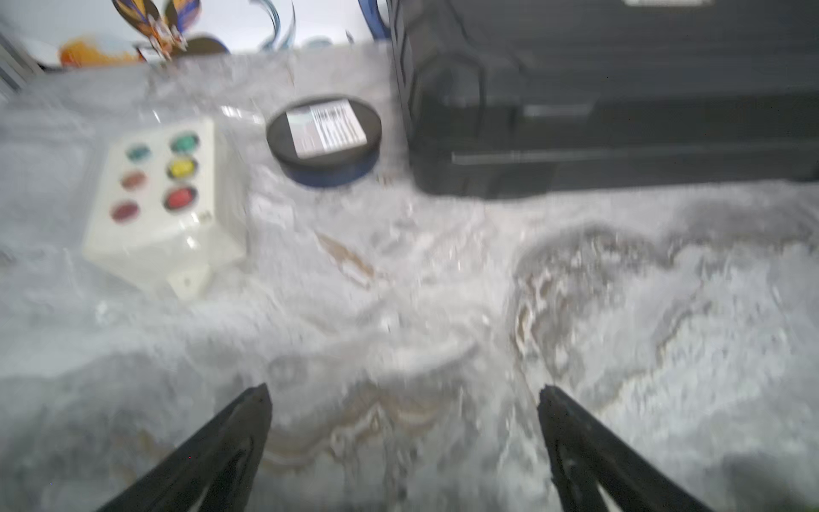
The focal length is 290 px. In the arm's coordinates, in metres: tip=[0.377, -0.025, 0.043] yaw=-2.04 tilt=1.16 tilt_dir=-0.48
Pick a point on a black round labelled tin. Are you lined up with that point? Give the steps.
Black round labelled tin: at (326, 132)
Where the gripper would land, going straight down: (402, 423)
Error right in the picture ~ -0.053 m
Error up in the picture ~ 0.164 m
Picture right, in the arm's axes = (cos(yaw), sin(yaw)) = (cos(-2.04), sin(-2.04)) = (-0.452, -0.892)
Picture up, in the arm's axes = (-sin(yaw), cos(yaw)) = (0.892, -0.452)
Move = error right * picture right + error up * picture up = -0.053 * (-0.452, -0.892) + 0.164 * (0.892, -0.452) = (0.170, -0.027) m
Target = tip + move = (0.377, -0.025) + (0.170, -0.027) = (0.547, -0.052) m
Distance to move = sqrt(0.170**2 + (-0.027)**2) = 0.172 m
Lined up (within 0.02 m)? 0.172 >= 0.02, so no
